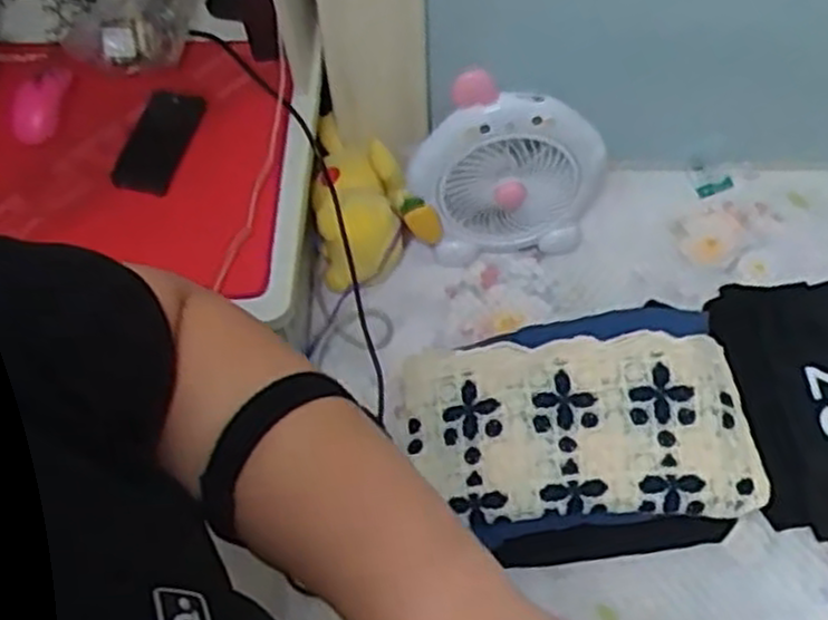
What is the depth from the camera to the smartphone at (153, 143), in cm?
114.0
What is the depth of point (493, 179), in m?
1.14
